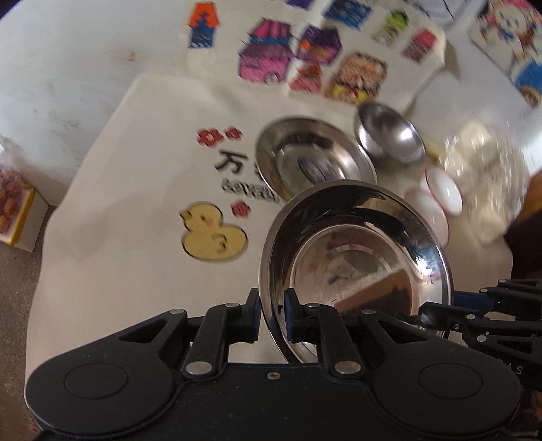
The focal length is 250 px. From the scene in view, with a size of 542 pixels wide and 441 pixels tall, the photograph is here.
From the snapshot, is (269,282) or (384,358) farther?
(269,282)

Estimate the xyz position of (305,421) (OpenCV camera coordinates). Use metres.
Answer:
(0.007, 0.040, 0.042)

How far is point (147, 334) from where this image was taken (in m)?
0.079

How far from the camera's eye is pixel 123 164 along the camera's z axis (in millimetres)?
250

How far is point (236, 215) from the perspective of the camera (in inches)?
10.29

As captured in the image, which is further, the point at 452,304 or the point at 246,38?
the point at 246,38

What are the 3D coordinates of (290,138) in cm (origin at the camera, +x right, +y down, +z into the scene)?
(2.1, -12.0, 30.8)

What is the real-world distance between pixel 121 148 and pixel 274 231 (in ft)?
0.762

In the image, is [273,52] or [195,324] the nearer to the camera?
[195,324]

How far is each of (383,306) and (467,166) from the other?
31.6 cm

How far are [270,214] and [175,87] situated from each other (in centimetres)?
24.6

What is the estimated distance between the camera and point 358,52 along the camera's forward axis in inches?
10.95

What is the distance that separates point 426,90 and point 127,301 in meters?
0.495

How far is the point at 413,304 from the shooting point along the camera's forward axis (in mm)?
180

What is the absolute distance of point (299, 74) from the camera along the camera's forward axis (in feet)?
1.062

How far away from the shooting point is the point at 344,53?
28.3 centimetres

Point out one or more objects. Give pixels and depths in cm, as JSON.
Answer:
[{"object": "desk", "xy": [142, 237], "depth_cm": 22.6}]

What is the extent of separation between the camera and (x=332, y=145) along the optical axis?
0.322 meters
